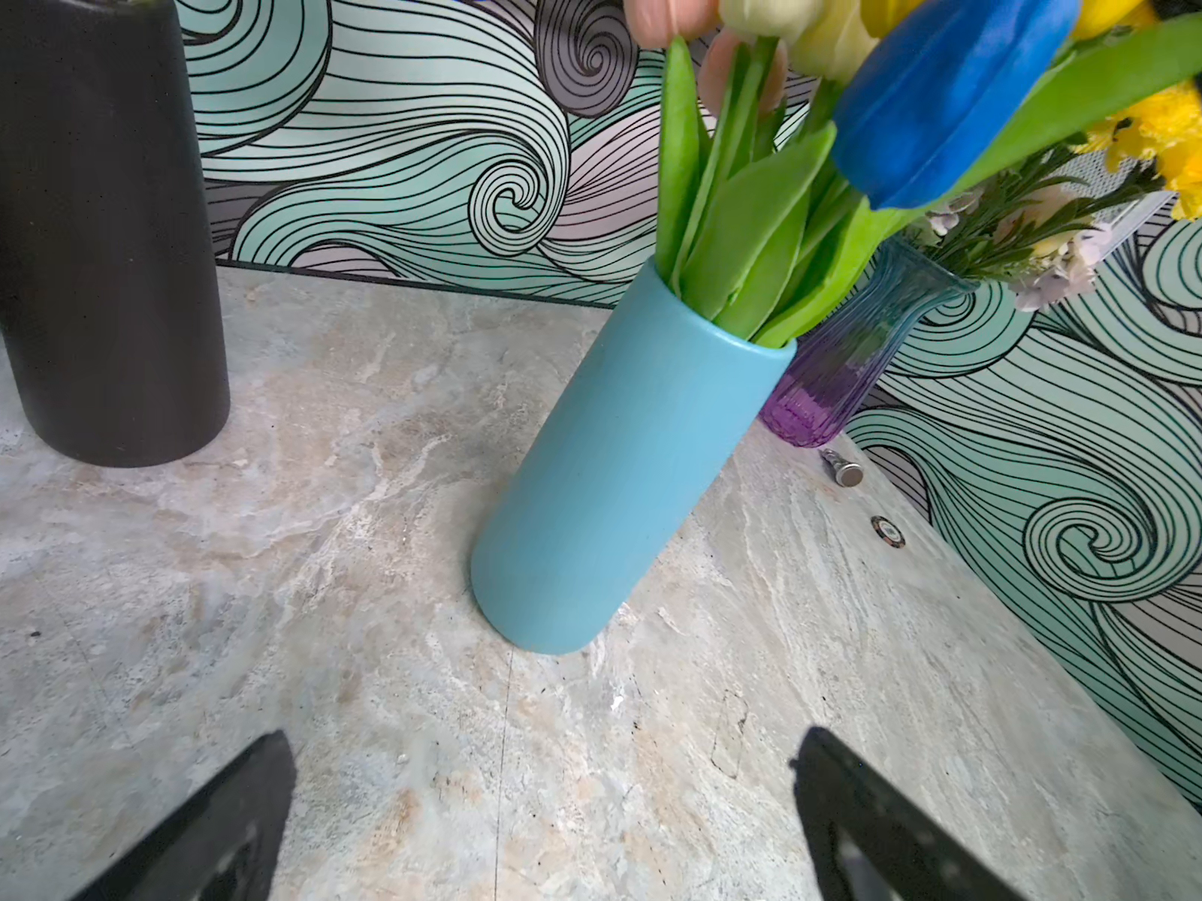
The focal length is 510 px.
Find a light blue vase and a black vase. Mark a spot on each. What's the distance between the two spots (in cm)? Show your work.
Light blue vase: pixel (665, 396), depth ≈ 20.5 cm
Black vase: pixel (64, 85), depth ≈ 18.4 cm
Difference across the image ≈ 24.7 cm
Depth difference = 20.5 − 18.4 = 2.1 cm
Total distance = √(difference across the image² + depth difference²) = √(24.7² + 2.1²) = 24.8 cm
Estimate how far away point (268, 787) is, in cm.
8.6
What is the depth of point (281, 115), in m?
0.43
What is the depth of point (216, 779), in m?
0.08
